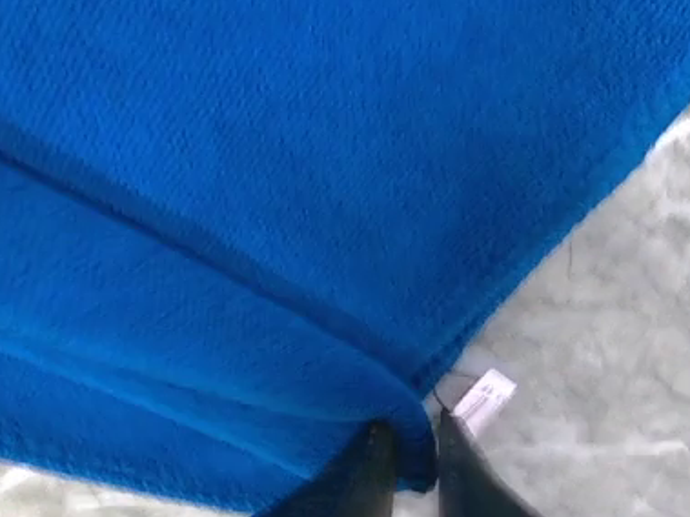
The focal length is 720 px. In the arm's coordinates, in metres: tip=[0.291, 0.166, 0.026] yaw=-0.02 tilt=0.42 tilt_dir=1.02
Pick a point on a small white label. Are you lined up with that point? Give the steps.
Small white label: pixel (488, 395)
Where the gripper would land: (414, 428)
Gap right in the image ≈ 0.020 m
Gap up in the image ≈ -0.005 m, ignoring height (the point only appears above the landing spot because of the viewpoint)
Image right, in the arm's axes = (cos(yaw), sin(yaw)) = (cos(-0.02), sin(-0.02)) = (1.000, -0.020)
Image up, in the arm's axes = (-sin(yaw), cos(yaw)) = (0.020, 1.000)
Move = gap right × image right + gap up × image up = 0.020 × (1.000, -0.020) + (-0.005) × (0.020, 1.000) = (0.020, -0.005) m
Goal = tip + move = (0.291, 0.166) + (0.020, -0.005) = (0.311, 0.161) m
Distance to move = √(0.020² + (-0.005)²) = 0.021 m
Lined up (within 0.02 m)? 0.021 ≥ 0.02, so no
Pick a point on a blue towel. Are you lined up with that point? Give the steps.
Blue towel: pixel (201, 177)
Where the gripper would land: (414, 428)
Gap right in the image ≈ -0.035 m
Gap up in the image ≈ 0.052 m
Image right, in the arm's axes = (cos(yaw), sin(yaw)) = (cos(-0.02), sin(-0.02)) = (1.000, -0.020)
Image up, in the arm's axes = (-sin(yaw), cos(yaw)) = (0.020, 1.000)
Move = gap right × image right + gap up × image up = -0.035 × (1.000, -0.020) + 0.052 × (0.020, 1.000) = (-0.034, 0.053) m
Goal = tip + move = (0.291, 0.166) + (-0.034, 0.053) = (0.257, 0.219) m
Distance to move = √((-0.034)² + 0.053²) = 0.063 m
Lined up (within 0.02 m)? 0.063 ≥ 0.02, so no
